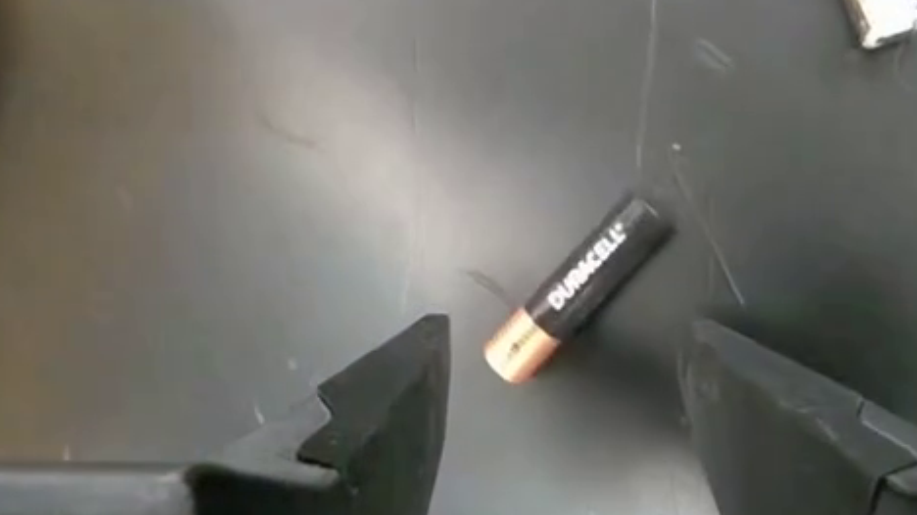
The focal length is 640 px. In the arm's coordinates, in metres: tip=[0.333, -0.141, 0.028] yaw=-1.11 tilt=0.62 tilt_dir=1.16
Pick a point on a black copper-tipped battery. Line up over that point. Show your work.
Black copper-tipped battery: at (579, 288)
Spot straight below the gripper: (625, 342)
Gap right in the picture ≈ -0.007 m
Gap up in the picture ≈ 0.011 m
Picture right, in the arm's axes = (cos(yaw), sin(yaw)) = (cos(-1.11), sin(-1.11)) = (0.445, -0.896)
Picture up, in the arm's axes = (-sin(yaw), cos(yaw)) = (0.896, 0.445)
Move = gap right × picture right + gap up × picture up = -0.007 × (0.445, -0.896) + 0.011 × (0.896, 0.445) = (0.007, 0.011) m
New position = tip + move = (0.333, -0.141) + (0.007, 0.011) = (0.340, -0.130) m
Length of the move = √(0.007² + 0.011²) = 0.013 m
Lined up before the move (within 0.02 m)? 0.013 < 0.02, so yes
